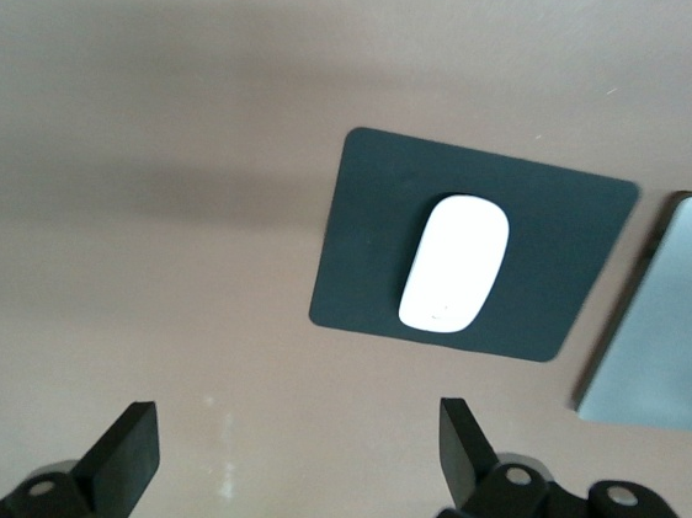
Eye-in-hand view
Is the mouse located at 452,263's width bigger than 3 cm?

Yes.

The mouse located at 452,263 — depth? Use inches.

Roughly 13.0 in.

